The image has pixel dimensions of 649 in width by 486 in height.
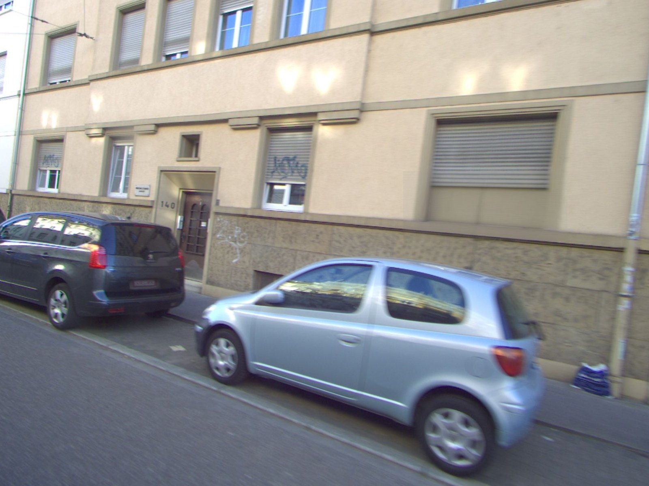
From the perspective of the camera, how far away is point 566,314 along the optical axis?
5846 millimetres

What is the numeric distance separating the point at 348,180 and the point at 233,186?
2861mm

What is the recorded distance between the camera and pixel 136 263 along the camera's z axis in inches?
219

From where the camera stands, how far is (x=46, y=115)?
13.2 meters

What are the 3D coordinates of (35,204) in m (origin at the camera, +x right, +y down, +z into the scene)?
(-9.79, -1.26, 13.15)

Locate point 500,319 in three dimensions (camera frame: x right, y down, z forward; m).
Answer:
(1.33, 0.56, 3.09)

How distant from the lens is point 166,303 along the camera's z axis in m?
6.02

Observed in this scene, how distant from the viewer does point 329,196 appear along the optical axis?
308 inches

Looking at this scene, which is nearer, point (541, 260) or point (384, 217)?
point (541, 260)

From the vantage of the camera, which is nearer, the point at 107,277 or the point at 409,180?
the point at 107,277

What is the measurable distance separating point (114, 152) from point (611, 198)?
1198 cm

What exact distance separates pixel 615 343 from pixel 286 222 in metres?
5.66

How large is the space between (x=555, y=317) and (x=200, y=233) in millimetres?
7977

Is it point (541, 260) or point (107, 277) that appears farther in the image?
point (541, 260)

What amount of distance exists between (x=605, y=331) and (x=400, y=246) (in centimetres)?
308

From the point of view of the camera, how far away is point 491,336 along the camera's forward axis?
3.02 m

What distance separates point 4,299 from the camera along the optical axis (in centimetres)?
677

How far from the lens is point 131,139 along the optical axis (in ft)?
36.8

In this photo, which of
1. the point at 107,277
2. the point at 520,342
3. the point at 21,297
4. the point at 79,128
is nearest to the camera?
the point at 520,342

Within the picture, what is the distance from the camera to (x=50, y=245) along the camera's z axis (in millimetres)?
5663

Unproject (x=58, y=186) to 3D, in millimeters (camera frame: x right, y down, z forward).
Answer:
(-8548, -1770, 12534)

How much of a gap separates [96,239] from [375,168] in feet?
15.4

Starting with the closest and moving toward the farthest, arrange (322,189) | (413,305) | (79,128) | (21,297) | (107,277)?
(413,305), (107,277), (21,297), (322,189), (79,128)
